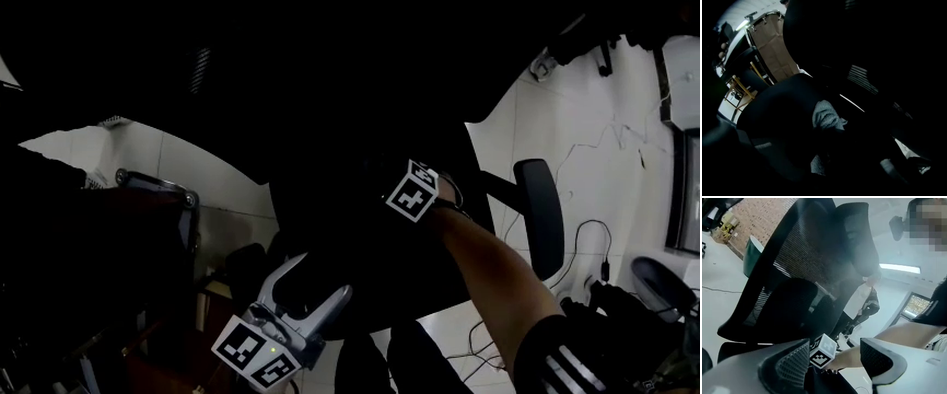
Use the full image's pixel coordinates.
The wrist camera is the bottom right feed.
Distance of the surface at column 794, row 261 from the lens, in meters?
The depth is 0.208 m.
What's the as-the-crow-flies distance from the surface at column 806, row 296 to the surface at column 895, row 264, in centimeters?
It comes to 241.0 cm.
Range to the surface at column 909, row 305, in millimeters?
Its depth is about 1806 mm.
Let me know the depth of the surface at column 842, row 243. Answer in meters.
Its depth is about 0.276 m.
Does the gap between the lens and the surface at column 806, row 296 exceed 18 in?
no
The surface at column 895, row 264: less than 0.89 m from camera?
no
